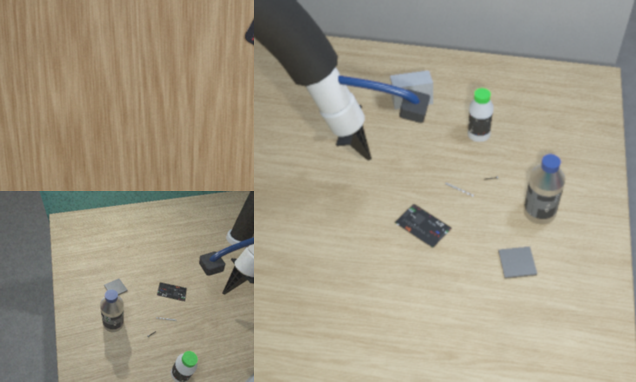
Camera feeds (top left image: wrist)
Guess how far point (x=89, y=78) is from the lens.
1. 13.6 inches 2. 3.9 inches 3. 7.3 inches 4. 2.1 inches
3
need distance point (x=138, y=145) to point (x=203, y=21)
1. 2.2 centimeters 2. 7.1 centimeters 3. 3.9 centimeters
2
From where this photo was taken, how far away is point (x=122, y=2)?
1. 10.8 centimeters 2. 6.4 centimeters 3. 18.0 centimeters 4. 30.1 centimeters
3
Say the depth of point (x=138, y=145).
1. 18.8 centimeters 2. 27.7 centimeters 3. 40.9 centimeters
1
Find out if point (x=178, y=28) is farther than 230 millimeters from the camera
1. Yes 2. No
2
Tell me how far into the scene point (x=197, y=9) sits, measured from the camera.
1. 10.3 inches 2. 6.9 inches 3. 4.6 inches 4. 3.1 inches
2
